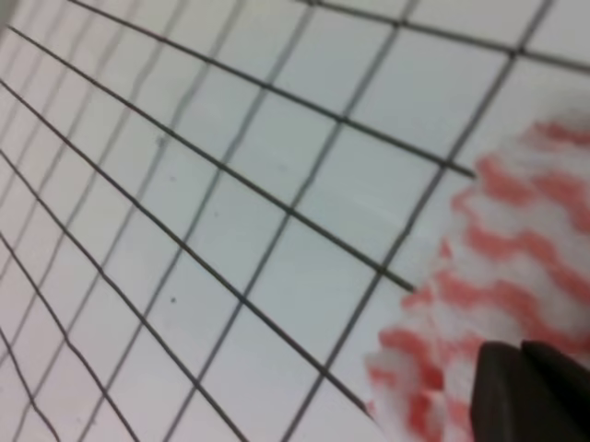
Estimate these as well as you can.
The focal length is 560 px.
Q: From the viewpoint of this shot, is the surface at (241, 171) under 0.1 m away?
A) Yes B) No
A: B
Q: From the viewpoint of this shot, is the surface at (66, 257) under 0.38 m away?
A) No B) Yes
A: B
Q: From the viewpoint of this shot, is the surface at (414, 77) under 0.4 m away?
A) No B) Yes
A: B
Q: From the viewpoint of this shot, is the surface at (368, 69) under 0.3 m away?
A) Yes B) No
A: A
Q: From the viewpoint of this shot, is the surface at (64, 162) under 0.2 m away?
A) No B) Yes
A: A
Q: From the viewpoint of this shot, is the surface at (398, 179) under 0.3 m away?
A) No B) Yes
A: B
